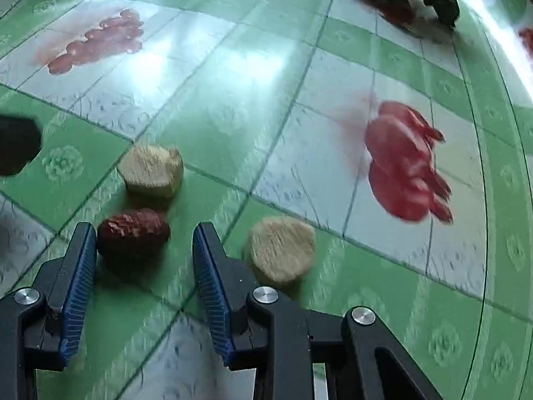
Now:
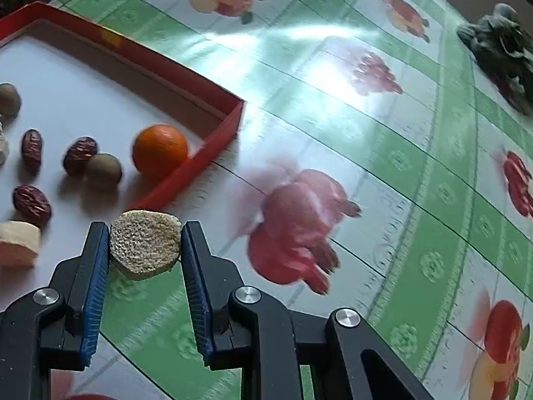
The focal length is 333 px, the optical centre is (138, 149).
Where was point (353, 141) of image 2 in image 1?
out of view
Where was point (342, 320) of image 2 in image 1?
on the gripper
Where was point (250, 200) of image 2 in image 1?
out of view
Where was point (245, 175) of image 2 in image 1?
out of view
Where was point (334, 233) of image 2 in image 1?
out of view
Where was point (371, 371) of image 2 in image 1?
on the gripper
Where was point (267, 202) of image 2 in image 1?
out of view
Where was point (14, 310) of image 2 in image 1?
on the gripper
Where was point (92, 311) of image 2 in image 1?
on the gripper
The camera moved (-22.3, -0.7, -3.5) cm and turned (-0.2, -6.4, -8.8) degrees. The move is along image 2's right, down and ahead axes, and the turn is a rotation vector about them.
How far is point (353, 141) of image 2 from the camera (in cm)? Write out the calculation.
In image 1: out of view, so can't triangulate
Depth by eye ≈ 21.7 cm
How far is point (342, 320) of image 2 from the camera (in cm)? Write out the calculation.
In image 1: it moves with the camera, so can't triangulate
Depth by eye ≈ 6.2 cm
